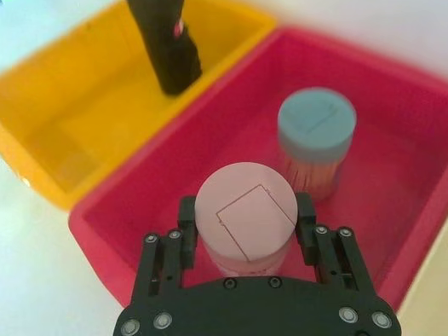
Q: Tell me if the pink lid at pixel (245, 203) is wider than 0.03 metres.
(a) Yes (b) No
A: a
